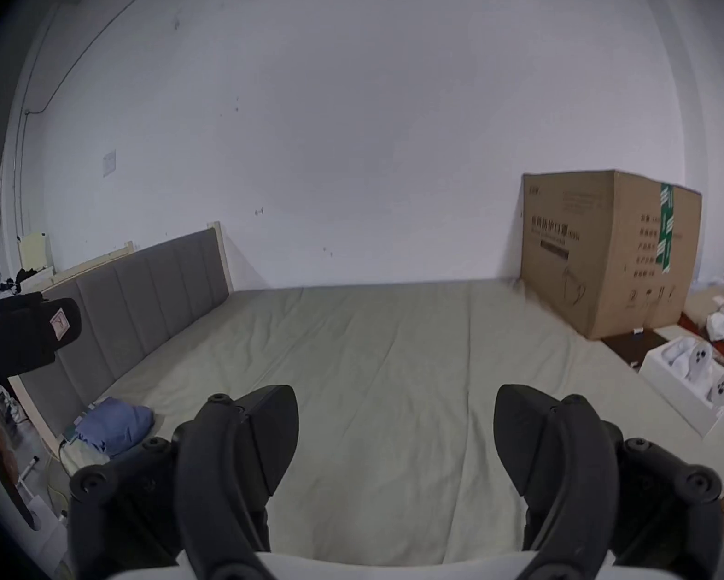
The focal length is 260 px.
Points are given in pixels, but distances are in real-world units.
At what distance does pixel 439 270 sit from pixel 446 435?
33.85 inches

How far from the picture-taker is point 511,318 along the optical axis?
762 mm

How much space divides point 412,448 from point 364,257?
0.906 m

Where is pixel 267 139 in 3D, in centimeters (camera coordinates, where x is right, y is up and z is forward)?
(-46.1, 68.9, 105.2)

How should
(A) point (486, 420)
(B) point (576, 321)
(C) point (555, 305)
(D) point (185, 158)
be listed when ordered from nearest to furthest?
1. (A) point (486, 420)
2. (B) point (576, 321)
3. (C) point (555, 305)
4. (D) point (185, 158)

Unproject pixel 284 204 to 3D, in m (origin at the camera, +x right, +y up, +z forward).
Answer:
(-0.371, 0.394, 1.158)

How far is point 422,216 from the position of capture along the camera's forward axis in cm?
109.0

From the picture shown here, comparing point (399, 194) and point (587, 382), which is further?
point (399, 194)

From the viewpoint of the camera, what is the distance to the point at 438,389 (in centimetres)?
53.3

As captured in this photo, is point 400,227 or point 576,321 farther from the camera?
point 400,227

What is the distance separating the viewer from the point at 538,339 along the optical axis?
24.78 inches

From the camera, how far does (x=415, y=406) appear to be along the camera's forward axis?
0.497 m

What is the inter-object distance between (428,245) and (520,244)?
44.7 centimetres

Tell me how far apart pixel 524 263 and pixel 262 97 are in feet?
4.851

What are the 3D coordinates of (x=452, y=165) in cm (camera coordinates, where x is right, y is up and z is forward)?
(38.0, 53.4, 98.7)

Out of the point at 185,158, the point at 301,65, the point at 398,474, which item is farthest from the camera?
the point at 185,158

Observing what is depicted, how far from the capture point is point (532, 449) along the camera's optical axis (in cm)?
6.5

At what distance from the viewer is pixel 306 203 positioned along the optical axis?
1.144 metres

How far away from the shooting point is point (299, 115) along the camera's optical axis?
0.994 m

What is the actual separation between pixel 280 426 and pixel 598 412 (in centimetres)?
59.8

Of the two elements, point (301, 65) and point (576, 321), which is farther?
point (301, 65)

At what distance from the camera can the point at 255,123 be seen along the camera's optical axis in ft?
3.373

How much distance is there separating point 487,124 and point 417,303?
2.740 ft
